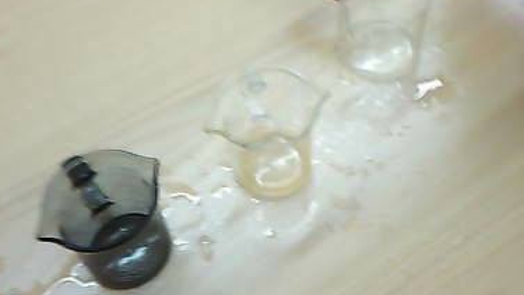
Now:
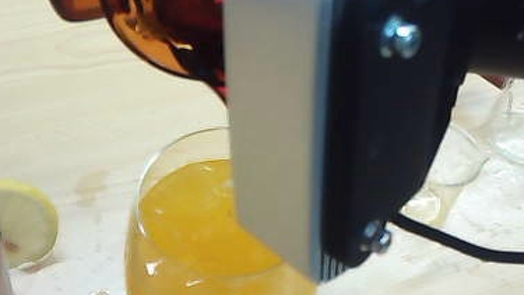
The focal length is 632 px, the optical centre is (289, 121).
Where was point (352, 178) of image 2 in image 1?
moved
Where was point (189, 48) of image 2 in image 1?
moved
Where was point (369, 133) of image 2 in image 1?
moved
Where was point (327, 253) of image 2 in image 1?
moved
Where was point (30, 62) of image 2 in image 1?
out of view
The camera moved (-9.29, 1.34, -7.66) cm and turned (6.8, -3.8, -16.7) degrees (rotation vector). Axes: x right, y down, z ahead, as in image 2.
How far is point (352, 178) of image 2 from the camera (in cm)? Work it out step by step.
Same point in image 1: it moved, so can't triangulate
Depth by eye ≈ 11.6 cm
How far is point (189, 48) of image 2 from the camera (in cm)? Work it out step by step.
Same point in image 1: it moved, so can't triangulate
Depth by eye ≈ 19.0 cm
